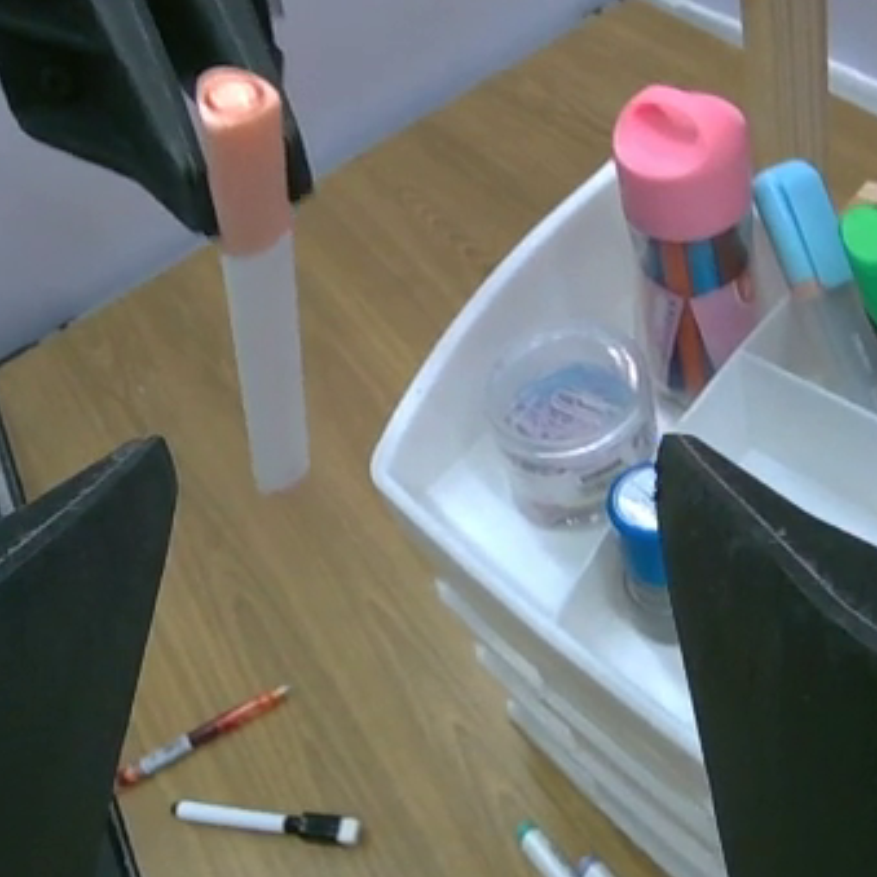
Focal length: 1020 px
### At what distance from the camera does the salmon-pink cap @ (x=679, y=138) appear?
around 31.1 centimetres

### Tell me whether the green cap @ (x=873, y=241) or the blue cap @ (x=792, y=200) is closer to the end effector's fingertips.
the green cap

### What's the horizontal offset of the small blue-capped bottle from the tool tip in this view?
right: 6.0 centimetres

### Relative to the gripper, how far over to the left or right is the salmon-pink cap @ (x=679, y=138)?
right: 7.7 centimetres

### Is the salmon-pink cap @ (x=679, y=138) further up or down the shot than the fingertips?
up

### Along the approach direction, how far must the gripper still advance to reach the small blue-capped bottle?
around 7.3 centimetres

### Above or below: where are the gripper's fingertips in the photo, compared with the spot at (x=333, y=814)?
above

